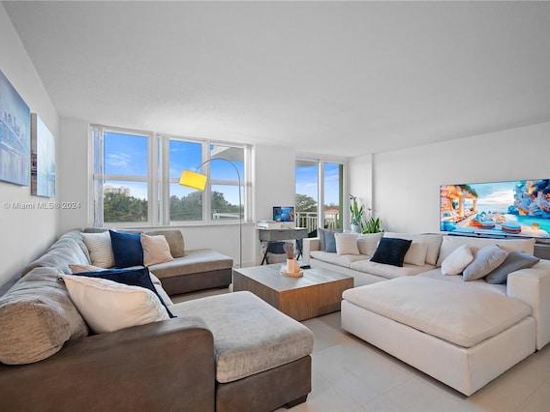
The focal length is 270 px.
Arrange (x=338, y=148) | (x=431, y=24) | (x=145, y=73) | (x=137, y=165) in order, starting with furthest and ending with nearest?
(x=338, y=148) → (x=137, y=165) → (x=145, y=73) → (x=431, y=24)

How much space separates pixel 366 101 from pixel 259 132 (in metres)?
1.82

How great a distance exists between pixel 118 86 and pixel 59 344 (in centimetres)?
254

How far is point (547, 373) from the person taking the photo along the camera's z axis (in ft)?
6.25

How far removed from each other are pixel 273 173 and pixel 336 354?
3925mm

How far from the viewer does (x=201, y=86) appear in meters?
2.73

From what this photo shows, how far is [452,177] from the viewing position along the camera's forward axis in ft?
16.5

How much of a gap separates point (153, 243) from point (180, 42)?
248cm

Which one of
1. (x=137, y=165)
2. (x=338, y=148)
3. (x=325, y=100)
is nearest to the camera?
(x=325, y=100)

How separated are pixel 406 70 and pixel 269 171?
11.1ft

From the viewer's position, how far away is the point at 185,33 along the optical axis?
1888mm

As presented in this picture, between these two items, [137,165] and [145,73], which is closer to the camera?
[145,73]

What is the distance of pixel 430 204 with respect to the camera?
5354 millimetres

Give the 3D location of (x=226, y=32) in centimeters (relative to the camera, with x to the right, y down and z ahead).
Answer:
(-34, -120, 188)

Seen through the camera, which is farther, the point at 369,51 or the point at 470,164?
the point at 470,164

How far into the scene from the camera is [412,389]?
5.70ft

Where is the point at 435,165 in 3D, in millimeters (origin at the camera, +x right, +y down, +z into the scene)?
(3013, -757, 5277)

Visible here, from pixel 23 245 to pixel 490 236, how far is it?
575 cm

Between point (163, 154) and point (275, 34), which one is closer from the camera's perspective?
point (275, 34)

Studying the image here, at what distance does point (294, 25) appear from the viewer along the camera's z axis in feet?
5.96

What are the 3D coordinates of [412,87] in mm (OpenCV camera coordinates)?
(1380, -1189, 2801)

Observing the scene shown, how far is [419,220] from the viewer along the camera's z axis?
5.52 m

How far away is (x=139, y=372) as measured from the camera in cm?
111
